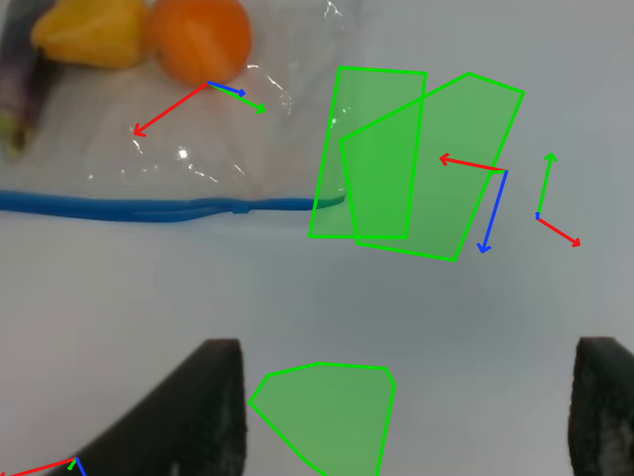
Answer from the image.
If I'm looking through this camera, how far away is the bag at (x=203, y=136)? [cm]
51.8 centimeters.
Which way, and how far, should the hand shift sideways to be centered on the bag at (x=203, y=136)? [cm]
Left by 11.9 centimeters.
